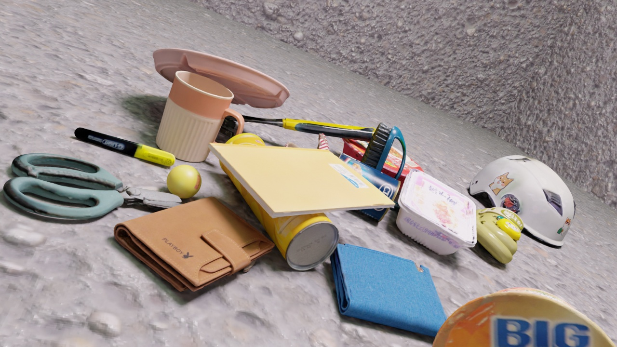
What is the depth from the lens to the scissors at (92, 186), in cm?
44.3
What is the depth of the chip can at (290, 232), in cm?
56.6
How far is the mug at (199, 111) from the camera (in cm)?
63.5
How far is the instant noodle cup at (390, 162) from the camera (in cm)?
91.8
